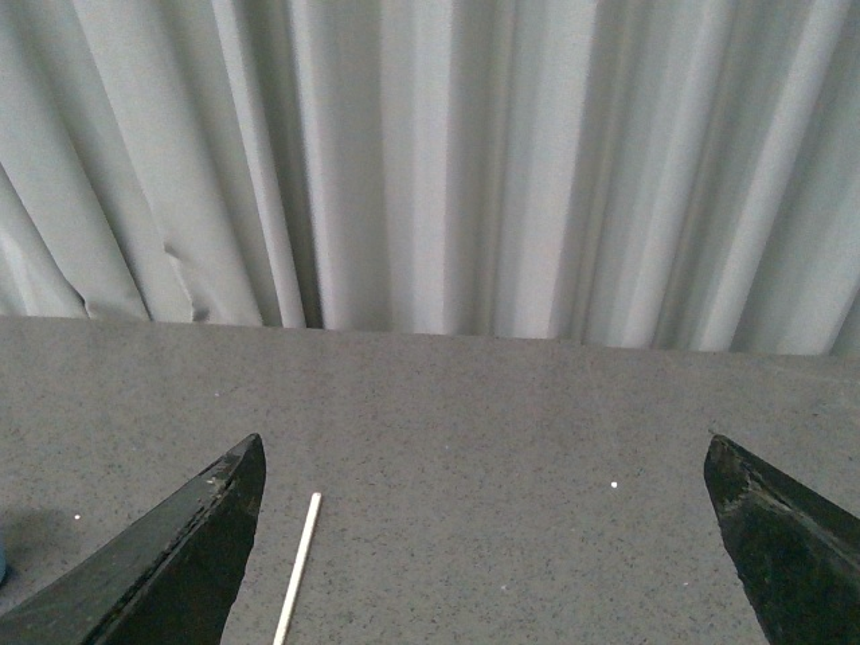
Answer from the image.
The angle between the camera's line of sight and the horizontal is 30°.
